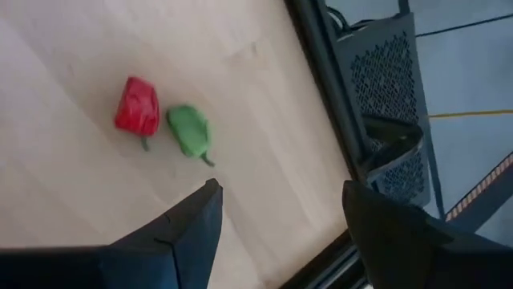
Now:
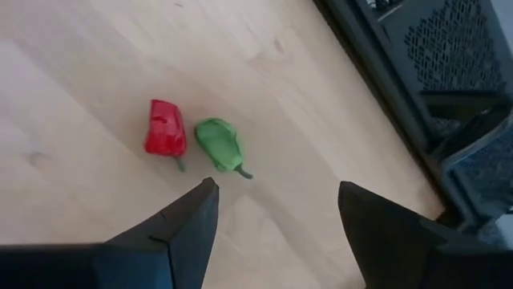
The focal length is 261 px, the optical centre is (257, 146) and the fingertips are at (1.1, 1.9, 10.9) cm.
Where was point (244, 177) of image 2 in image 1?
[207, 164]
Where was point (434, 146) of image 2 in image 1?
[365, 159]
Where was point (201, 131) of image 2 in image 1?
[174, 116]
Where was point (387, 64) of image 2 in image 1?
[337, 83]
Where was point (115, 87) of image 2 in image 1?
[89, 56]
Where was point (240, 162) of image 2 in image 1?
[205, 150]
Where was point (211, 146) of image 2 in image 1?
[181, 131]
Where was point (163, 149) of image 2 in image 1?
[134, 127]
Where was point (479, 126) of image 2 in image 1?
[399, 148]
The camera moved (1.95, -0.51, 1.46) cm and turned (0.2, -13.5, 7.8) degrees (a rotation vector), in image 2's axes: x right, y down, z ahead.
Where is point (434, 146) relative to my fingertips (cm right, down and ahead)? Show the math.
Same point in image 1: (365, 159)
Lens distortion: small, but the shift is too small to rely on once the turn is undone
Depth by eye ~ 20.1 cm
Right of the camera ~ 13.8 cm
Down from the camera ~ 0.0 cm
Offset = (right, down, depth) - fingertips = (13.8, 0.0, 20.1) - (1.1, 1.9, 10.9) = (12.7, -1.9, 9.2) cm
Between the fingers? no
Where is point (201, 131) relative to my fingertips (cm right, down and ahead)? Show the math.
Same point in image 1: (174, 116)
Lens distortion: small
Corrected for the turn = (174, 116) rotated by (-0.2, 13.5, -7.8) degrees = (235, 125)
Shift in x = 235 - 201 = 34 px
Pixels from centre = 235 - 257 = -22 px
Depth = (focal length * move right - pixels from centre * move ahead) / shift = (261 * 1.95 - (-22) * 1.46) / 34 = (508.95 - (-32.12)) / 34 = 541.07 / 34 = 15.9 cm
Right of the camera = (x - centre x) * depth / focal length = (201 - 257) * 15.9 / 261 = -3.4 cm
Down from the camera = (y - centre y) * depth / focal length = (131 - 146) * 15.9 / 261 = -0.9 cm
Offset = (right, down, depth) - fingertips = (-3.4, -0.9, 15.9) - (1.1, 1.9, 10.9) = (-4.5, -2.8, 5.0) cm
Between the fingers? no
